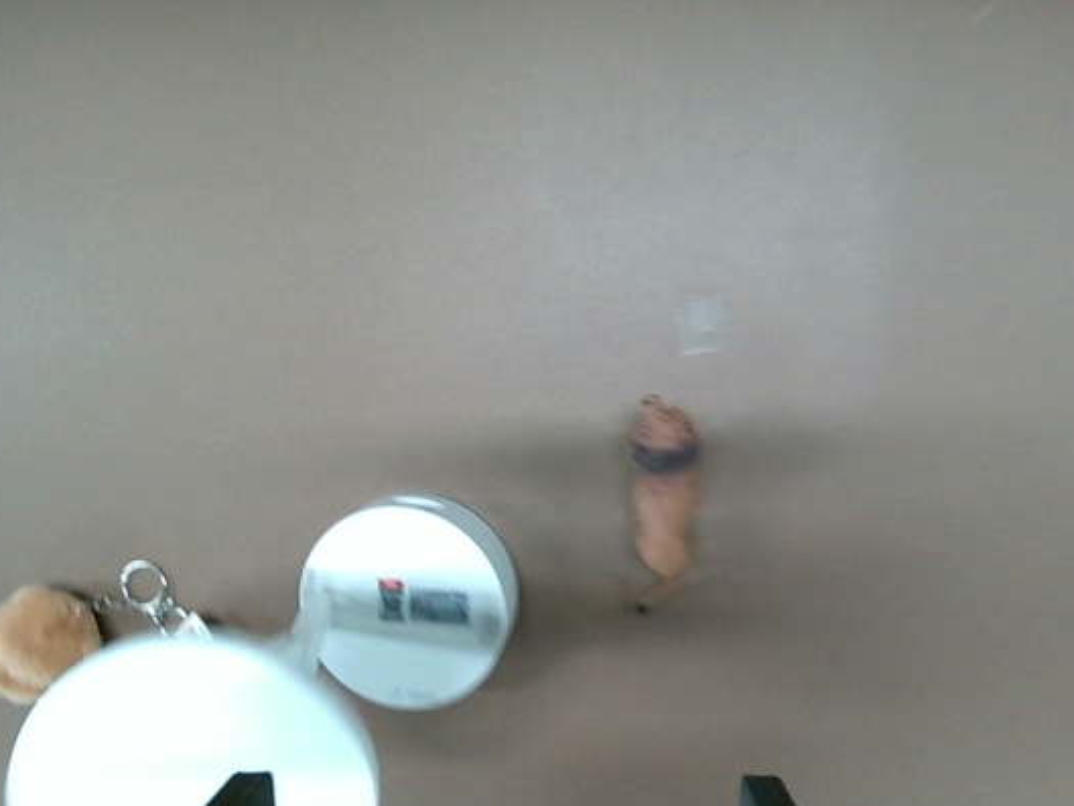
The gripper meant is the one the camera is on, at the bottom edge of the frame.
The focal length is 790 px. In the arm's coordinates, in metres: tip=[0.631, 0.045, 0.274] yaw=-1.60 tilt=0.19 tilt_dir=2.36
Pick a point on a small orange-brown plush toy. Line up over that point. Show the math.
Small orange-brown plush toy: at (29, 640)
Where the gripper would land: (609, 489)
Error right in the image ≈ -0.337 m
Error up in the image ≈ -0.082 m
Image right, in the arm's axes = (cos(yaw), sin(yaw)) = (cos(-1.60), sin(-1.60)) = (-0.029, -1.000)
Image up, in the arm's axes = (-sin(yaw), cos(yaw)) = (1.000, -0.029)
Move = error right * image right + error up * image up = -0.337 * (-0.029, -1.000) + (-0.082) * (1.000, -0.029) = (-0.072, 0.339) m
New position = tip + move = (0.631, 0.045) + (-0.072, 0.339) = (0.559, 0.384) m
Distance to move = sqrt((-0.072)^2 + 0.339^2) = 0.347 m
Lined up to begin with (within 0.02 m)? 0.347 >= 0.02, so no
